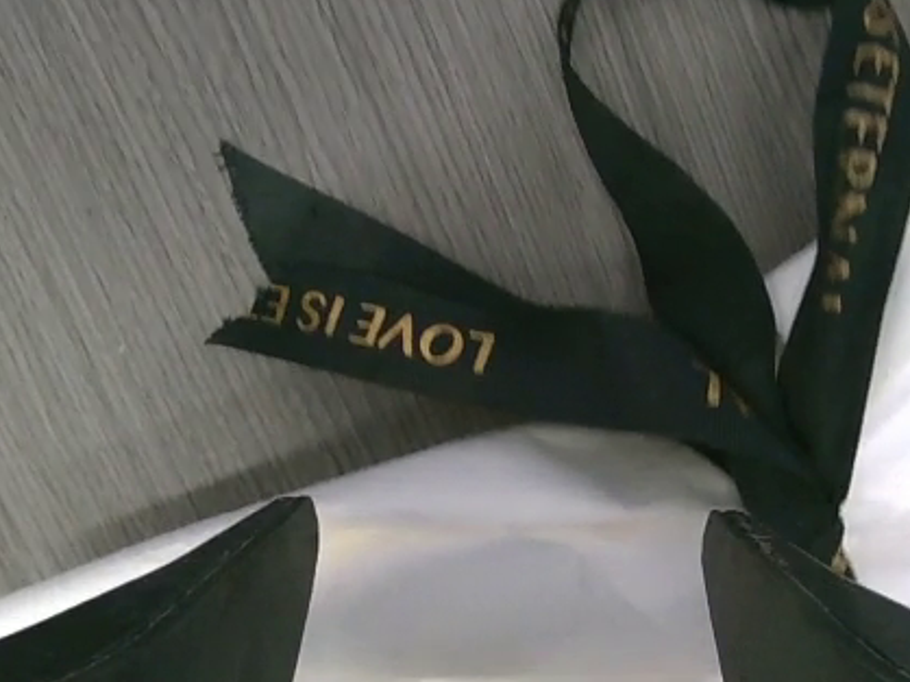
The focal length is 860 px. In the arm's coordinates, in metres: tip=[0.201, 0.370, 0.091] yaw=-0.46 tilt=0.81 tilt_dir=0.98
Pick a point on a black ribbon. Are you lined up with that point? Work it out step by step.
Black ribbon: pixel (366, 303)
Spot straight below the gripper: (492, 505)
Error right in the picture ~ -0.026 m
Error up in the picture ~ 0.042 m
Picture right, in the arm's axes = (cos(yaw), sin(yaw)) = (cos(-0.46), sin(-0.46)) = (0.896, -0.444)
Picture up, in the arm's axes = (-sin(yaw), cos(yaw)) = (0.444, 0.896)
Move = error right * picture right + error up * picture up = -0.026 * (0.896, -0.444) + 0.042 * (0.444, 0.896) = (-0.005, 0.049) m
New position = tip + move = (0.201, 0.370) + (-0.005, 0.049) = (0.196, 0.419) m
Length of the move = sqrt((-0.005)**2 + 0.049**2) = 0.049 m
Lined up (within 0.02 m)? 0.049 >= 0.02, so no
